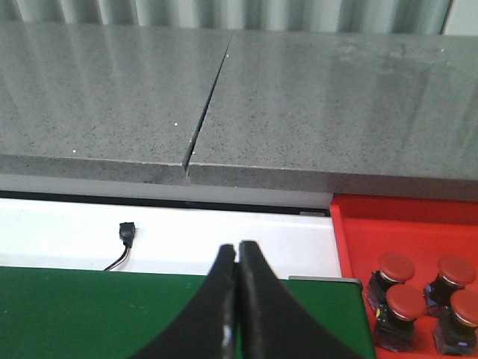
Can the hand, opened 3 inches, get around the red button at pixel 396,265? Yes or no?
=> yes
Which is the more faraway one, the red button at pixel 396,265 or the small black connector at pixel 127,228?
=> the small black connector
